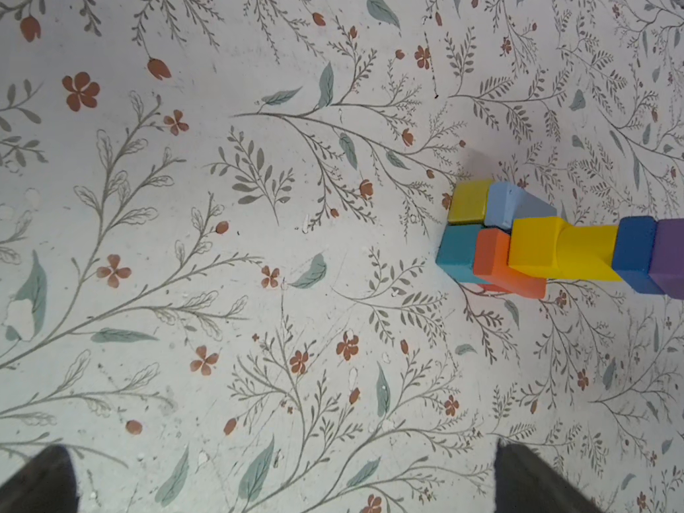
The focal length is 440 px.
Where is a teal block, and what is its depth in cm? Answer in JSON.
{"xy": [456, 252], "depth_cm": 31.0}
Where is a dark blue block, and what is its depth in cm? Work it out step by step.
Location: (633, 249)
Endpoints: (631, 217), (639, 292)
Span in pixels = √((639 - 631)² + (292 - 217)²) = 75 px
True span ≈ 3.9 cm
Distance = focal length · true span / span in pixels = 440 · 3.9 / 75 = 22.9 cm
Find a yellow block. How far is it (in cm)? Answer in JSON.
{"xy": [554, 249], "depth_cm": 26.7}
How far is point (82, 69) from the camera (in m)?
0.208
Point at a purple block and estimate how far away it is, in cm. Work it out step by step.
Location: (673, 266)
Endpoints: (667, 219), (676, 298)
Span in pixels = √((676 - 667)² + (298 - 219)²) = 80 px
True span ≈ 3.9 cm
Distance = focal length · true span / span in pixels = 440 · 3.9 / 80 = 21.4 cm
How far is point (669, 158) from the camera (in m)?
0.542
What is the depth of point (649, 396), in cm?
47.7
